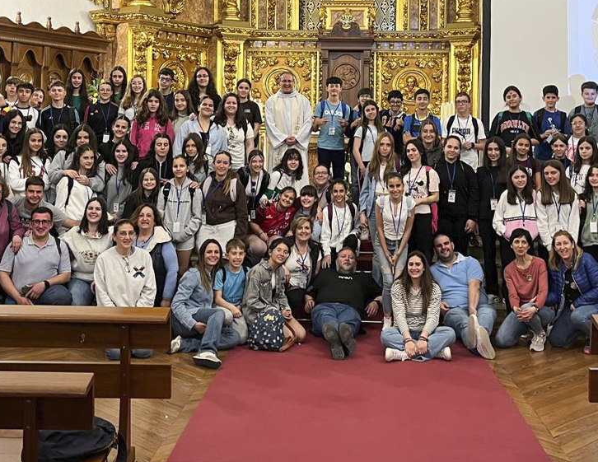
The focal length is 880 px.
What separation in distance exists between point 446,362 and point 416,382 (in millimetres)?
580

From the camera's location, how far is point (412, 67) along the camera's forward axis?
14491 millimetres

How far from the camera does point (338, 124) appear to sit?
8836 mm

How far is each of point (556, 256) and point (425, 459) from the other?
3.02 meters

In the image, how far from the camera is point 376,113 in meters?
8.72

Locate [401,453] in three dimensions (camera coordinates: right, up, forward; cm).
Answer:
(53, -114, 458)

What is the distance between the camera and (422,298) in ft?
21.7

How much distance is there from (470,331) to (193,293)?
2106 mm

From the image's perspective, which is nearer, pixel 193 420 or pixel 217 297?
pixel 193 420

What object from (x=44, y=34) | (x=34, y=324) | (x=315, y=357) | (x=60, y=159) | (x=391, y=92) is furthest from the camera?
(x=44, y=34)

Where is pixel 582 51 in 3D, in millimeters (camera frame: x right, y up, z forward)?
(3139, 1983, 9592)

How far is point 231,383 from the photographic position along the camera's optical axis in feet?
19.2

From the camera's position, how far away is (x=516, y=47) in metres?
9.68

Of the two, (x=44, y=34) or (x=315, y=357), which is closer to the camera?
(x=315, y=357)

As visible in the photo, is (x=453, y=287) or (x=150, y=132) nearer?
(x=453, y=287)

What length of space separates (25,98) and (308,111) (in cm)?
277

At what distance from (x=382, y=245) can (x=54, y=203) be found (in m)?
2.79

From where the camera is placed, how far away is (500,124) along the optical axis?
845cm

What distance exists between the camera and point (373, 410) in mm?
5260

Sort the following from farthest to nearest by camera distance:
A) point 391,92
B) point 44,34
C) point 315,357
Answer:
point 44,34 > point 391,92 > point 315,357

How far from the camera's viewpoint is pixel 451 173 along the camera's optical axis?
25.4 feet

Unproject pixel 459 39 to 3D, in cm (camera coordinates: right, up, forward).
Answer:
(261, 312, 1417)

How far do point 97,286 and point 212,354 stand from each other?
3.34 feet
